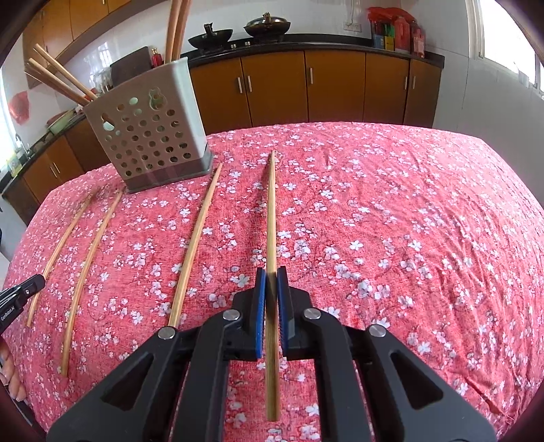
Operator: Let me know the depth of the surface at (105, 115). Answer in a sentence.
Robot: That's 15.5 centimeters.
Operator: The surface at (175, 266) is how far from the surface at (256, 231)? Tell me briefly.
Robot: approx 7.5 centimeters
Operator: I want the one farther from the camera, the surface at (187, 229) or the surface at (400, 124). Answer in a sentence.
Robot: The more distant is the surface at (400, 124).
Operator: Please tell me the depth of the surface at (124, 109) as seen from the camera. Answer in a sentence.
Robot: The surface at (124, 109) sits about 15.9 centimeters away.
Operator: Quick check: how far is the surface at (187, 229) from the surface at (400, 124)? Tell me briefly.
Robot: 172.4 centimeters or so.
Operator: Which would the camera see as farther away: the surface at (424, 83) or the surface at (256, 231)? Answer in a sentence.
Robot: The surface at (424, 83) is the more distant one.
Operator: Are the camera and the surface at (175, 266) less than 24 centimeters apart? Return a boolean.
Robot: True
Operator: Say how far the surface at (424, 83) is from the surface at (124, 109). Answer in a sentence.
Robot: The distance is about 179.9 centimeters.
